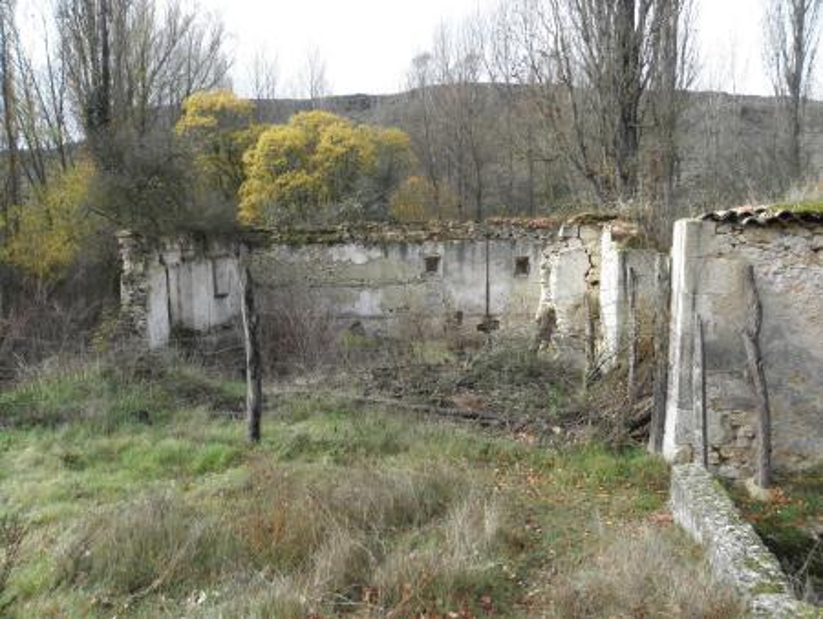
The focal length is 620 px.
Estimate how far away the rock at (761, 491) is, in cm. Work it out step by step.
Edge pixels: (743, 483), (773, 499)
Real span ~ 31.7 cm
Apparent span = sqrt((773 - 743)**2 + (499 - 483)**2) = 34 px
Depth = focal length * real span / apparent span = 620 * 31.7 / 34 = 578.1 cm
